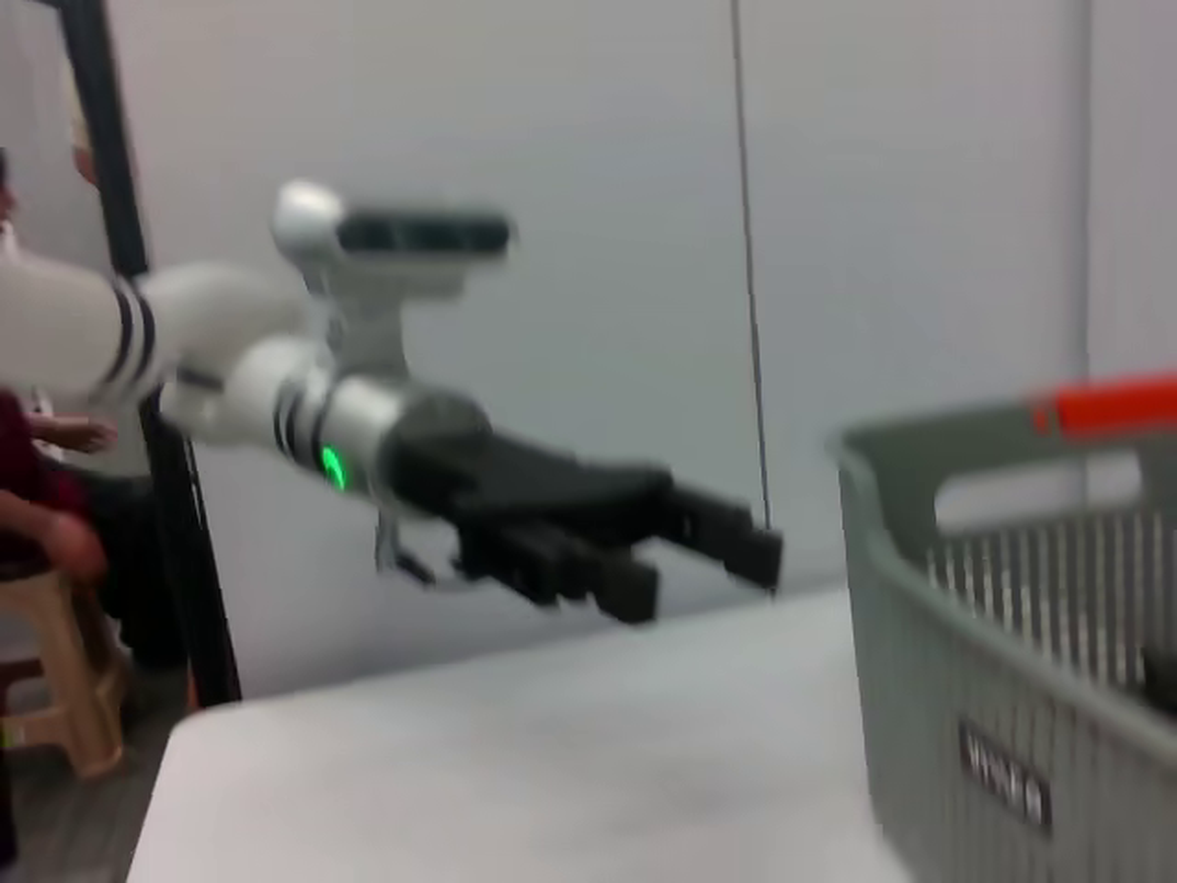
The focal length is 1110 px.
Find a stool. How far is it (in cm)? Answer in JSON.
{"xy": [83, 666], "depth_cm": 231.6}
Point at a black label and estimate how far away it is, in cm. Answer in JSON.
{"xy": [1023, 791], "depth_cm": 37.0}
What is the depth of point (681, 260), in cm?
76.2
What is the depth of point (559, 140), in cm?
73.1
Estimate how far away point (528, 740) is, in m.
0.654
